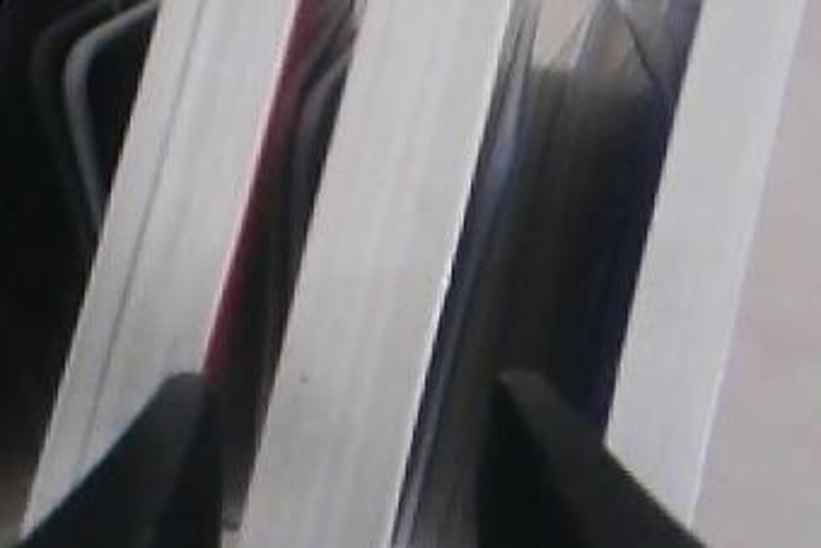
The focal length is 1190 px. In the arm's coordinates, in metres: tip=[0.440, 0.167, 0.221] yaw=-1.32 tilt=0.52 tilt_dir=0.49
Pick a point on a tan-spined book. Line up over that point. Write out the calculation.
Tan-spined book: pixel (404, 220)
Going straight down, the gripper lands at: (377, 440)
Gap right in the picture ≈ 0.003 m
Gap up in the picture ≈ 0.026 m
Picture right, in the arm's axes = (cos(yaw), sin(yaw)) = (cos(-1.32), sin(-1.32)) = (0.248, -0.969)
Picture up, in the arm's axes = (-sin(yaw), cos(yaw)) = (0.969, 0.248)
Move = gap right × picture right + gap up × picture up = 0.003 × (0.248, -0.969) + 0.026 × (0.969, 0.248) = (0.026, 0.004) m
New position = tip + move = (0.440, 0.167) + (0.026, 0.004) = (0.466, 0.171) m
Length of the move = √(0.026² + 0.004²) = 0.026 m
Lined up to begin with (within 0.02 m)? 0.026 ≥ 0.02, so no
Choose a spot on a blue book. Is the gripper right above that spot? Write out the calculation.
Blue book: pixel (740, 95)
Going straight down, the gripper lands at: (377, 440)
Gap right in the picture ≈ 0.043 m
Gap up in the picture ≈ 0.042 m
Picture right, in the arm's axes = (cos(yaw), sin(yaw)) = (cos(-1.32), sin(-1.32)) = (0.248, -0.969)
Picture up, in the arm's axes = (-sin(yaw), cos(yaw)) = (0.969, 0.248)
Move = gap right × picture right + gap up × picture up = 0.043 × (0.248, -0.969) + 0.042 × (0.969, 0.248) = (0.051, -0.031) m
New position = tip + move = (0.440, 0.167) + (0.051, -0.031) = (0.491, 0.136) m
Length of the move = √(0.051² + (-0.031)²) = 0.060 m
Lined up (within 0.02 m)? 0.060 ≥ 0.02, so no
